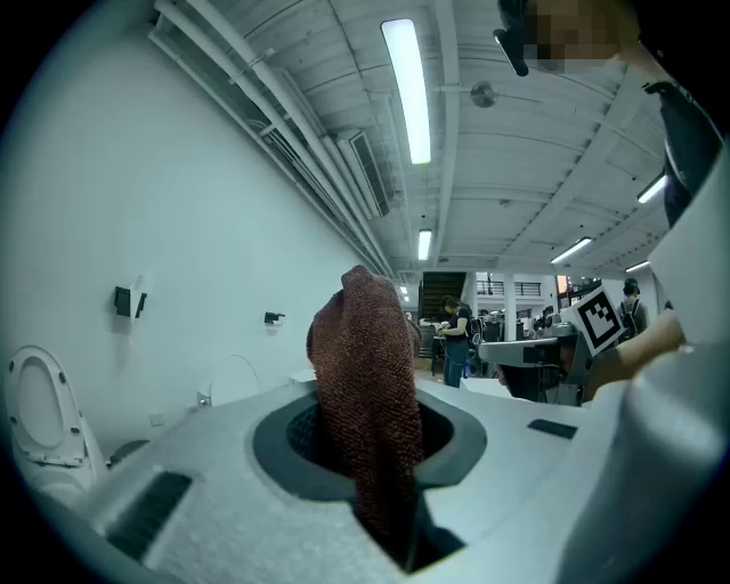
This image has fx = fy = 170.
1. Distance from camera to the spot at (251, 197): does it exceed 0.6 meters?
Yes
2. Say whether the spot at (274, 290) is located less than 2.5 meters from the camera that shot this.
Yes
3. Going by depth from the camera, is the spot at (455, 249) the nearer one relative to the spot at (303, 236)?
No
